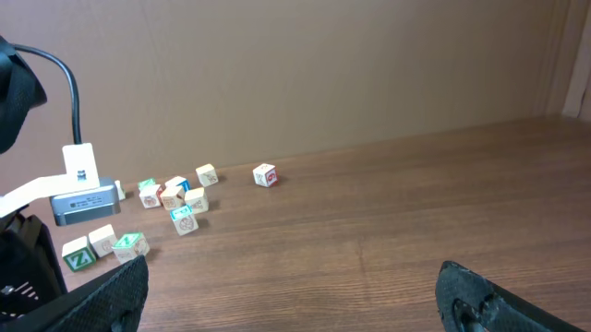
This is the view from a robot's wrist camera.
Query: Quick one: lateral offset from the jaws to the cube near (x=78, y=257)?
[a] left: 29.4 centimetres [b] right: 29.4 centimetres
Result: a
Query: Along the approach vector, what's the offset from the TCP to the cube near (x=78, y=257)?
[a] 12.3 centimetres [b] 24.3 centimetres
Result: b
